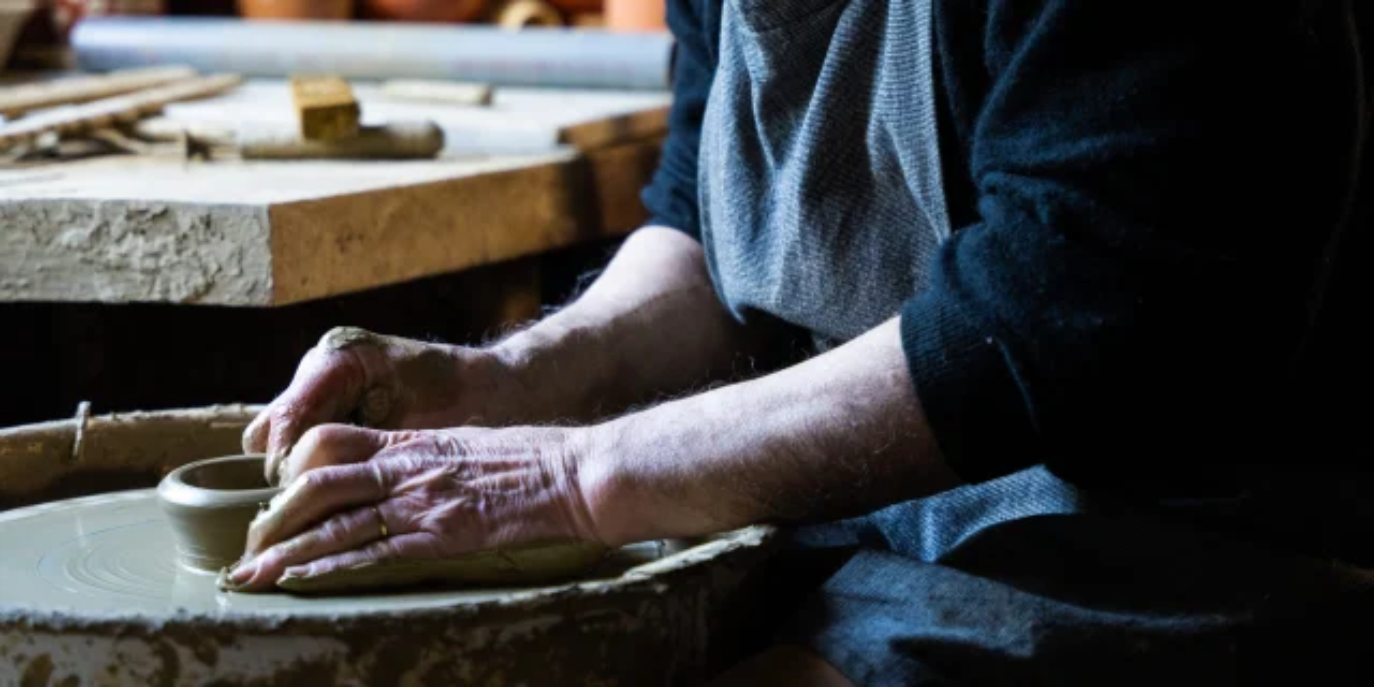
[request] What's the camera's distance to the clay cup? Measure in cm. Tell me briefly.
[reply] The clay cup is at a depth of 131 centimeters.
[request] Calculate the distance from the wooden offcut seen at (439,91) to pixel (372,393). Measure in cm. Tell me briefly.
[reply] Taking depth into account, the wooden offcut seen at (439,91) and pixel (372,393) are 96 centimeters apart.
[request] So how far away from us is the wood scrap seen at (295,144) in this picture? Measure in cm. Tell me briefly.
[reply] The wood scrap seen at (295,144) has a depth from the camera of 195 centimeters.
